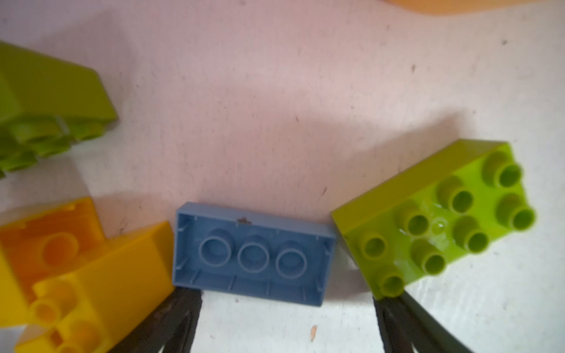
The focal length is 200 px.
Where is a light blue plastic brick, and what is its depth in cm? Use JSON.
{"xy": [246, 253], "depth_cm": 8.3}
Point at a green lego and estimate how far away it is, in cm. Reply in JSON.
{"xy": [432, 216], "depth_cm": 7.2}
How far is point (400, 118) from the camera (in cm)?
8.3
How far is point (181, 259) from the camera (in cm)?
8.2
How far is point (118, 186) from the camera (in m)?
0.09
